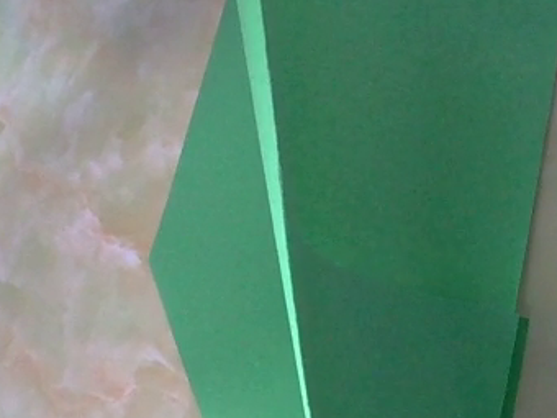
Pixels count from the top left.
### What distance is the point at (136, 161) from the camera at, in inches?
Approximately 7.5 in.

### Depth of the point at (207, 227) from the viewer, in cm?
Estimated at 16.6 cm.

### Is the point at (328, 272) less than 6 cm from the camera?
No.

